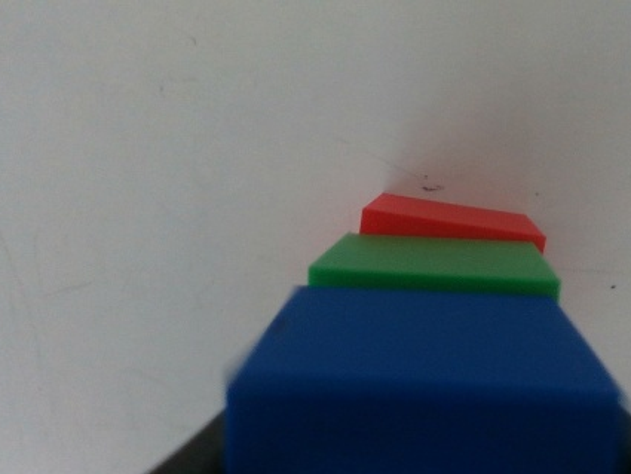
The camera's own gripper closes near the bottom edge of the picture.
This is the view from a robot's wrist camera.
How far is the blue cube from my fingertips? Roughly is fine. Write numbers in words.

four centimetres

